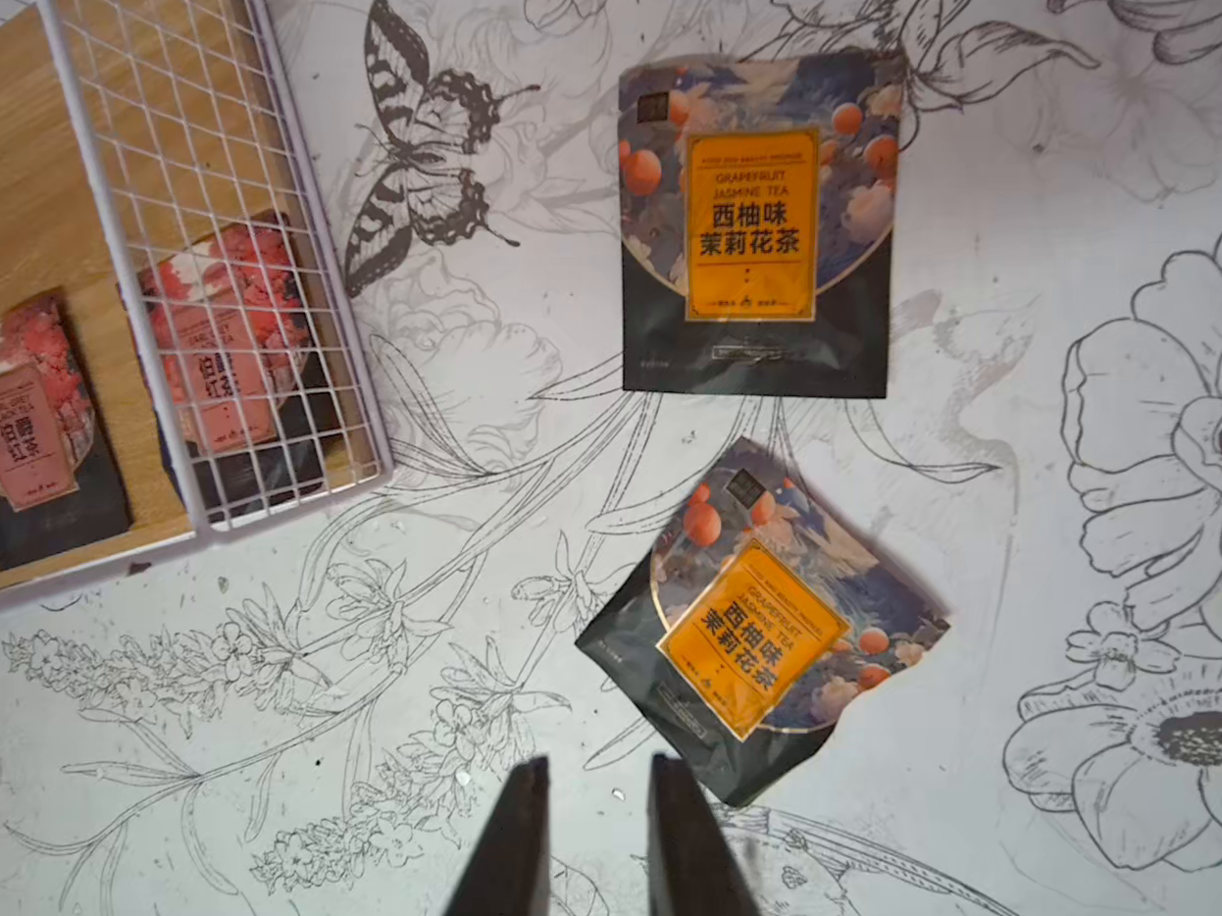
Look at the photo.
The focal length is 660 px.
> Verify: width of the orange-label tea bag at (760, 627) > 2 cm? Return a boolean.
True
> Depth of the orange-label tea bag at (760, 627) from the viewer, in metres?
0.204
